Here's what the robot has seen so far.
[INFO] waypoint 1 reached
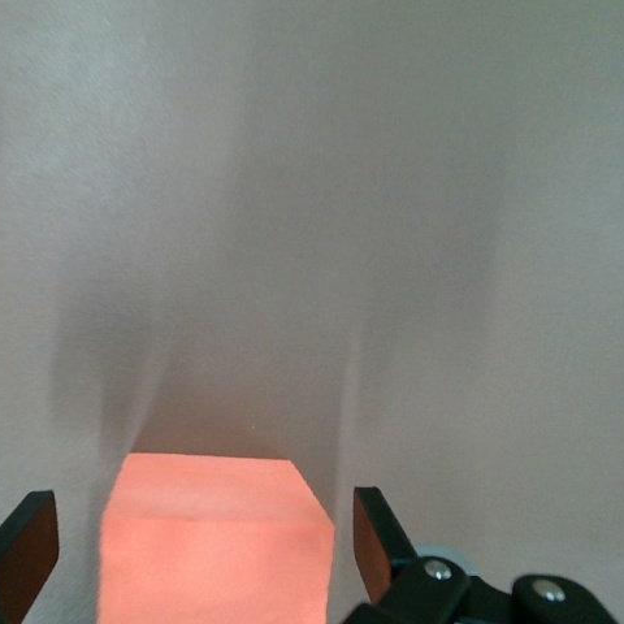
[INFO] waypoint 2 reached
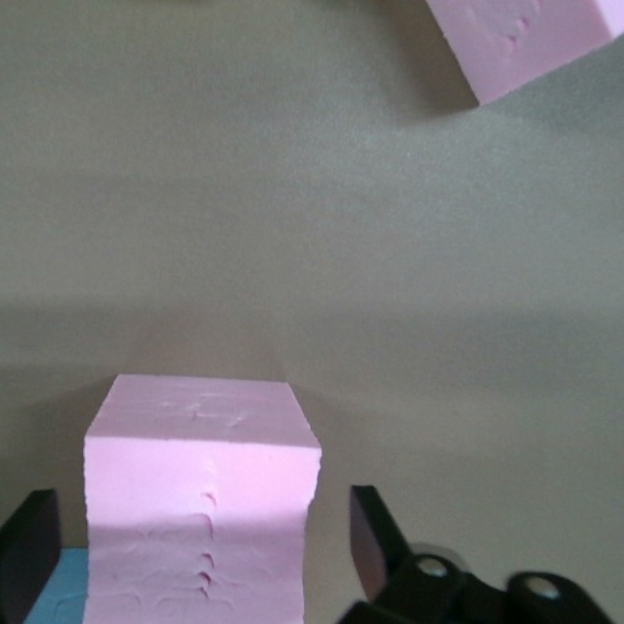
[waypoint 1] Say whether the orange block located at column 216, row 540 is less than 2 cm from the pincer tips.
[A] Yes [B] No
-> [B] No
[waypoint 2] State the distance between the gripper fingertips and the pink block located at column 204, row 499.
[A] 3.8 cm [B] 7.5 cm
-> [A] 3.8 cm
